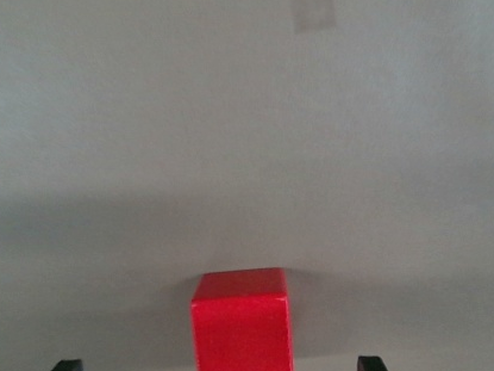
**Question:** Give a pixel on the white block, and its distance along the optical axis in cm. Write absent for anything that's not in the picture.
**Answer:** absent

**Question:** Check whether the camera can see a red block. True or false?
**Answer:** true

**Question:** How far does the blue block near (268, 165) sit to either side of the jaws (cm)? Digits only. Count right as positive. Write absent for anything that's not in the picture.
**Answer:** absent

